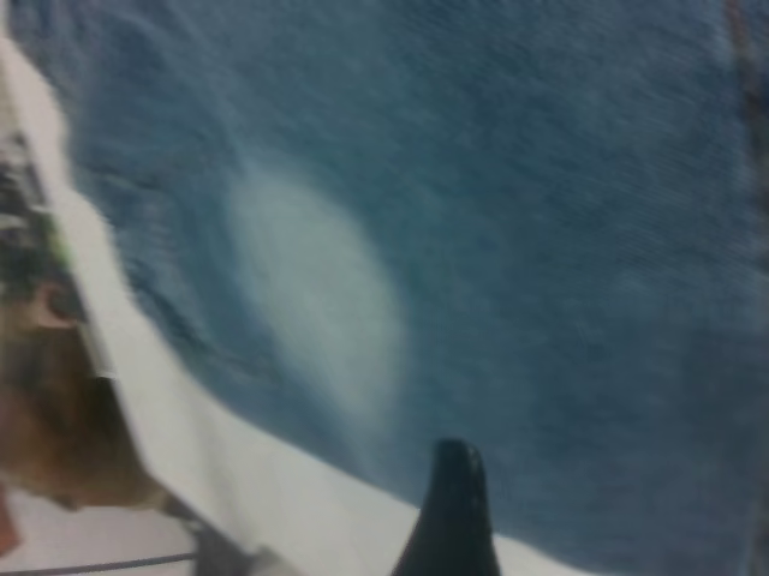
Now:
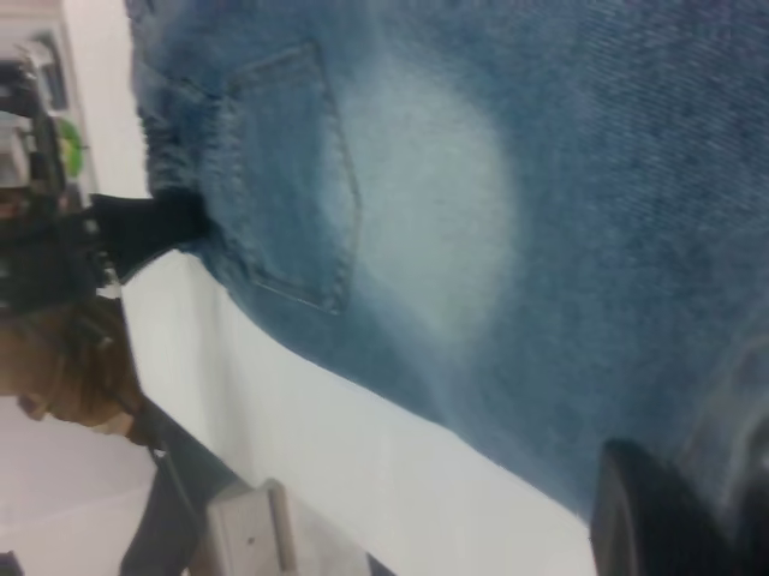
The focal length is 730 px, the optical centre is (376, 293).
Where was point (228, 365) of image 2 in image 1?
[209, 434]
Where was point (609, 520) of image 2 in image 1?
on the gripper
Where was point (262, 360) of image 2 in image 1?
[233, 427]
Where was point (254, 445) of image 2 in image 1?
[242, 510]
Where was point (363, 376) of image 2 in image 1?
[305, 434]
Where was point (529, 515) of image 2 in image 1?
hidden
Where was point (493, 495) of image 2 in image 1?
hidden
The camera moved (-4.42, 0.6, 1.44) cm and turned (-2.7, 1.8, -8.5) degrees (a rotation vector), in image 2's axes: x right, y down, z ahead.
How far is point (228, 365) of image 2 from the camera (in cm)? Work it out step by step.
Match in image 1: (209, 434)
Lens distortion: small
With the camera's turn undone = (209, 434) rotated by (2.7, -1.8, 8.5) degrees = (169, 372)
Disparity in x = 169 - 228 = -59 px
Pixels from centre = 169 - 376 = -207 px
Depth = (focal length × move right - pixels from centre × move ahead) / disparity = (730 × (-4.42) - (-207) × 1.44) / (-59) = (-3226.6 - (-298.08)) / (-59) = -2928.52 / (-59) = 49.6 cm
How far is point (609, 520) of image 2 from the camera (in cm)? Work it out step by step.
Match in image 1: it moves with the camera, so can't triangulate
Depth by eye ≈ 10.6 cm
